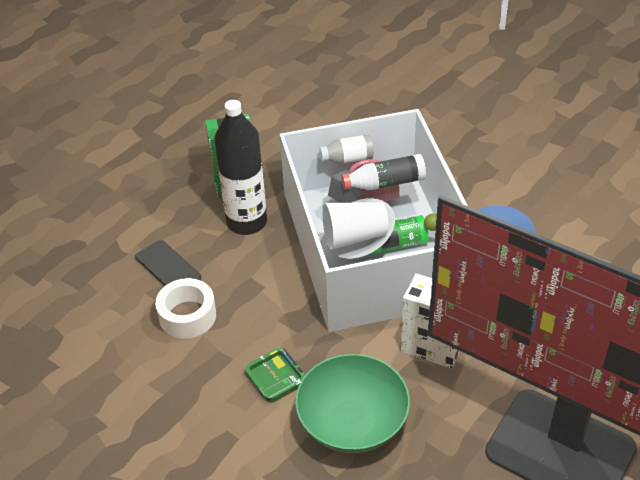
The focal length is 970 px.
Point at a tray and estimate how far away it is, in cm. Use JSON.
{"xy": [274, 374], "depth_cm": 179.3}
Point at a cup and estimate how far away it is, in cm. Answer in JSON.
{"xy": [353, 222], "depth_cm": 185.3}
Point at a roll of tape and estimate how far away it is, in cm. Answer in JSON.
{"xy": [190, 321], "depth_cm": 182.9}
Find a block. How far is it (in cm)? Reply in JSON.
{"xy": [340, 190], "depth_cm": 198.2}
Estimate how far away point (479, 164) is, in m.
2.180
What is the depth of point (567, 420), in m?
1.613
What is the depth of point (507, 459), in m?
1.647
